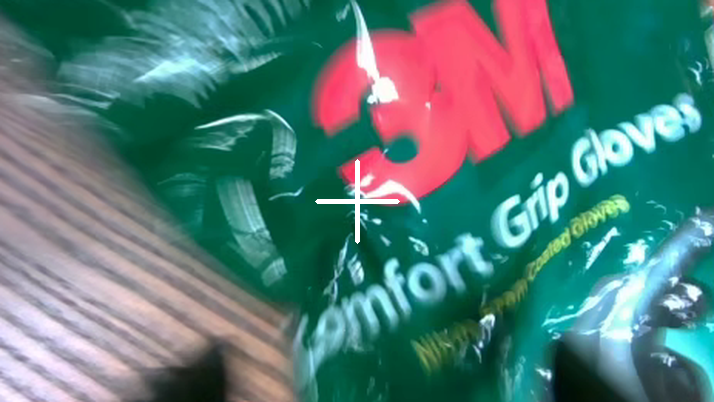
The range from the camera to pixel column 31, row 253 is 6.0 inches.
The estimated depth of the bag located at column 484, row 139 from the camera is 5.3 inches.
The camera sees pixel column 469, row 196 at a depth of 5.3 inches.
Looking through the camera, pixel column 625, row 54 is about 4.9 inches away.
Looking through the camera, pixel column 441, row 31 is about 5.3 inches away.
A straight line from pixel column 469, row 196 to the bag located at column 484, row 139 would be 0.6 inches long.
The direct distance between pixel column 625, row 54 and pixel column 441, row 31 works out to 1.9 inches.
